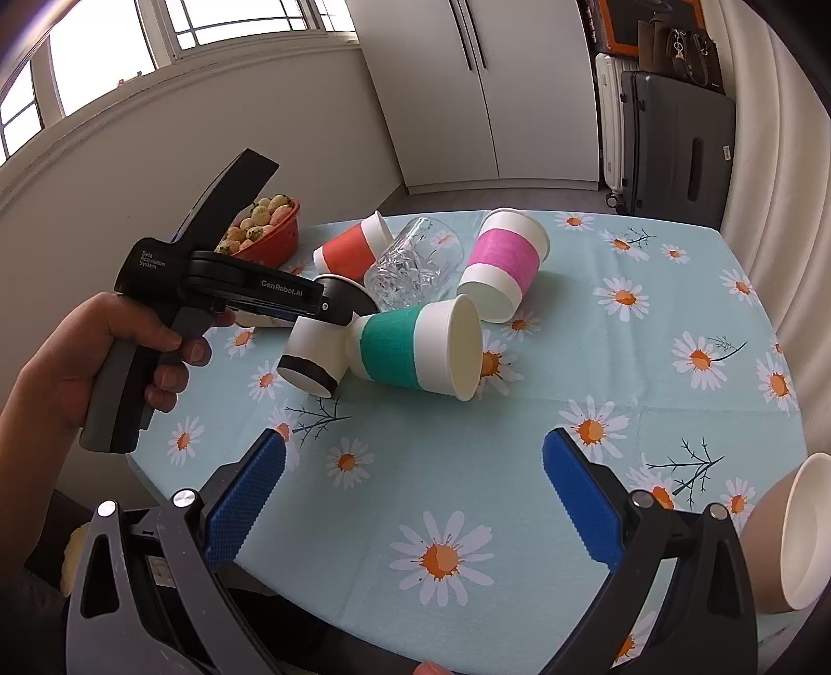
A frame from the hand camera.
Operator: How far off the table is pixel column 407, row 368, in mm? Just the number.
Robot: 46
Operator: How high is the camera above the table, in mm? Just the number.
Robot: 211
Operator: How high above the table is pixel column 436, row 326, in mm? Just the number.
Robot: 68
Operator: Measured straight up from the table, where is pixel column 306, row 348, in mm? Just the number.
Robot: 54
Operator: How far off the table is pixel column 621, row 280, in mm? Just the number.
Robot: 0
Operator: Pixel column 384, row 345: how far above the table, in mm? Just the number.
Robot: 54
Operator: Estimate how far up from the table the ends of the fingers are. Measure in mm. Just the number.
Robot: 95
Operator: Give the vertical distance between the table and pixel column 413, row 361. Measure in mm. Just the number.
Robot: 51
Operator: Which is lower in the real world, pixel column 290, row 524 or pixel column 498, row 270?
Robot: pixel column 290, row 524
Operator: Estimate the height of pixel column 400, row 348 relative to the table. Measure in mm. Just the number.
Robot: 56
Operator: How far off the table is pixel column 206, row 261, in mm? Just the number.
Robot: 167
